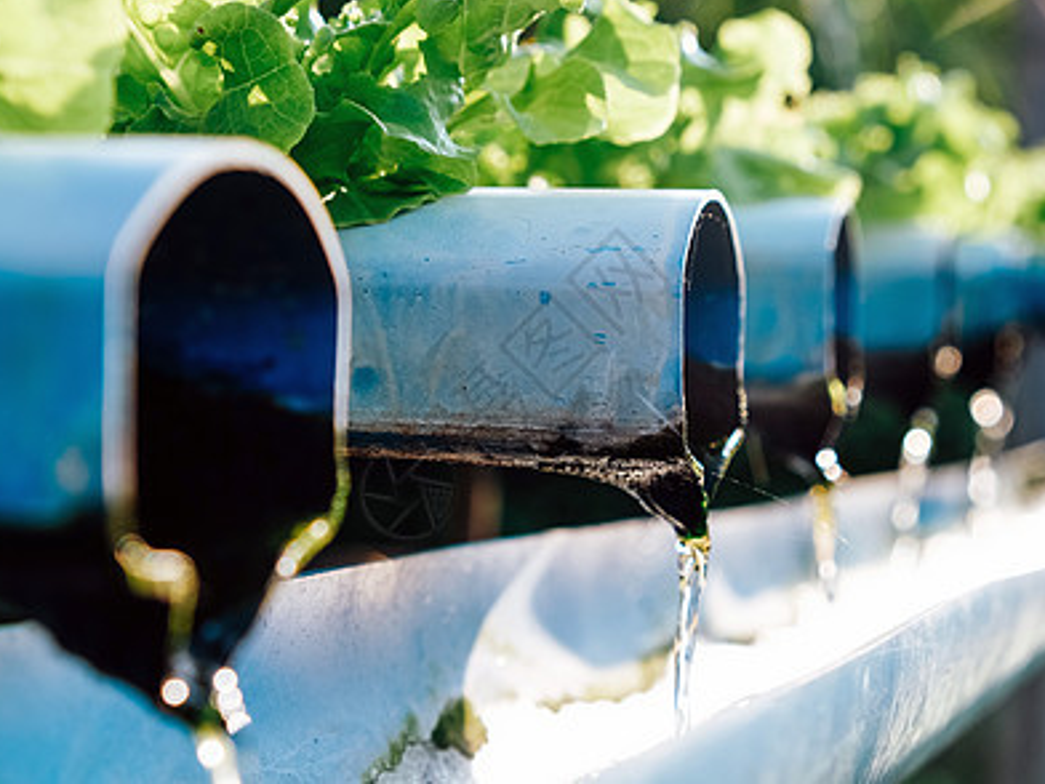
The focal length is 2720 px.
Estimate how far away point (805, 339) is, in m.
0.72
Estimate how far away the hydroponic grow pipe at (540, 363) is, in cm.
50.9
